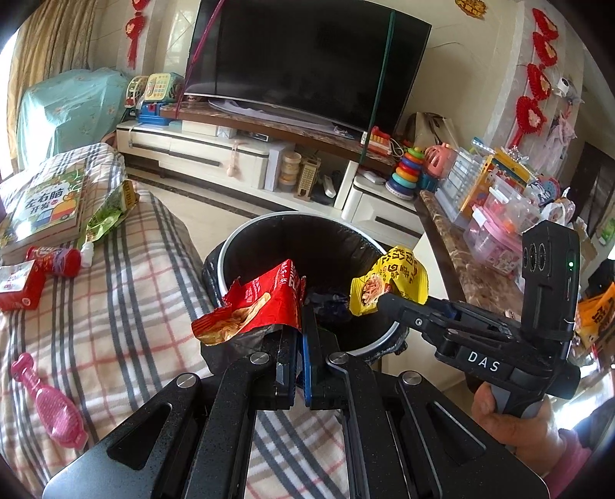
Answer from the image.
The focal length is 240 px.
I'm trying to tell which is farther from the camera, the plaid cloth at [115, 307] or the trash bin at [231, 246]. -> As for the plaid cloth at [115, 307] and the trash bin at [231, 246], the farther away is the trash bin.
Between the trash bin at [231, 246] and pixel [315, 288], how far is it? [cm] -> Measured point to point, pixel [315, 288] and the trash bin at [231, 246] are 16.2 cm apart.
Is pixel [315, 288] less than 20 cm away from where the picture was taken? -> No
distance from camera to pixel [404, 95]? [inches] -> The z-distance from the camera to pixel [404, 95] is 32.5 in.
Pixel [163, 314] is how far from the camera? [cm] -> From where the picture was taken, pixel [163, 314] is about 18.6 cm away.
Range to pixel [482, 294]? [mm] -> Relative to the camera, pixel [482, 294] sits at a depth of 367 mm.
